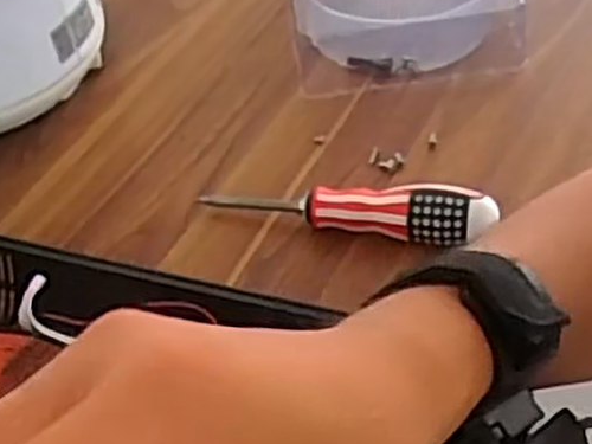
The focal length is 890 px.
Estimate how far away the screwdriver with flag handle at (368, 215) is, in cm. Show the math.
Edges: (200, 200), (499, 221)
Real span: about 18.4 cm
Apparent span = sqrt((499 - 200)^2 + (221 - 200)^2) = 300 px
Distance = focal length * real span / apparent span = 890 * 18.4 / 300 = 54.6 cm
